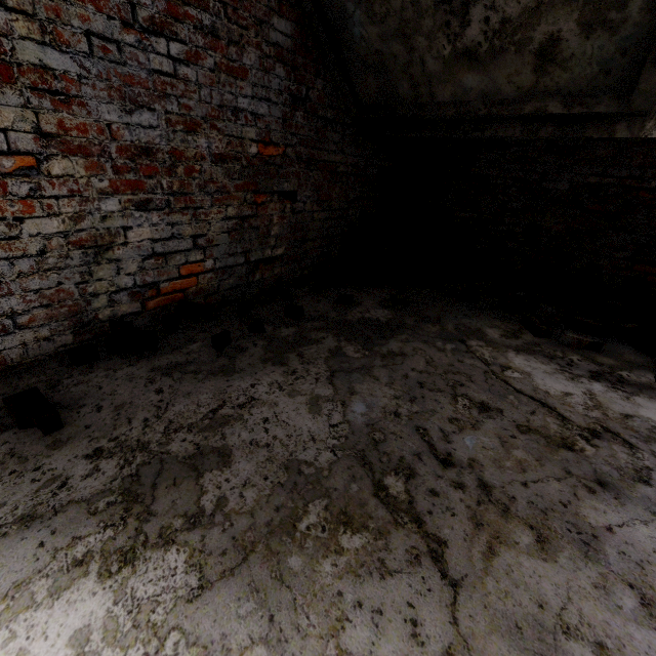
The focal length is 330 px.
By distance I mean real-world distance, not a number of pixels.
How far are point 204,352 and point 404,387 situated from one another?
4.18ft

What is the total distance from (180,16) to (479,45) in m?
1.99

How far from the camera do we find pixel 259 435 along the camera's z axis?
150 cm

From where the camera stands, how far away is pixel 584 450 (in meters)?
1.56

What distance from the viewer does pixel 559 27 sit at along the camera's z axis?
2.04 meters

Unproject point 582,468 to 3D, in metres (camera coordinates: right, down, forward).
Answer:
(1.13, 0.63, 1.46)

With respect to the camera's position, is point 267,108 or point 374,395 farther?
point 267,108

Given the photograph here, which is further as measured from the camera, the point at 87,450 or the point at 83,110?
the point at 83,110

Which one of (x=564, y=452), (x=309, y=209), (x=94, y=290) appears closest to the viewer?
(x=564, y=452)

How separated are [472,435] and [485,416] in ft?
0.63

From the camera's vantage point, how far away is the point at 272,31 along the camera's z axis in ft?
7.92

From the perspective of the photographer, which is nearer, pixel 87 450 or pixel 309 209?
pixel 87 450

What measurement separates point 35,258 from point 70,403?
0.80m

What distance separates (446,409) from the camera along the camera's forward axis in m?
1.77

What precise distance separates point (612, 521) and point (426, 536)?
740 mm

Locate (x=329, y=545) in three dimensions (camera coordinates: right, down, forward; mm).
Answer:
(5, 721, 1086)

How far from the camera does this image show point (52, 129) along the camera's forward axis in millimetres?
1629

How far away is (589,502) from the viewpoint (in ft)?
4.28

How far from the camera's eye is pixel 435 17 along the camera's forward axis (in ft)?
7.50

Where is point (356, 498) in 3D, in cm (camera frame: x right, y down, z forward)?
(11, 65, 125)

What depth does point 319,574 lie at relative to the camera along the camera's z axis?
1.01 metres

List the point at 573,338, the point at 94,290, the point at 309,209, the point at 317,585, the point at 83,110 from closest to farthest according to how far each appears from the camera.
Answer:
the point at 317,585 → the point at 83,110 → the point at 94,290 → the point at 573,338 → the point at 309,209

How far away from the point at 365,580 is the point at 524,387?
1534mm
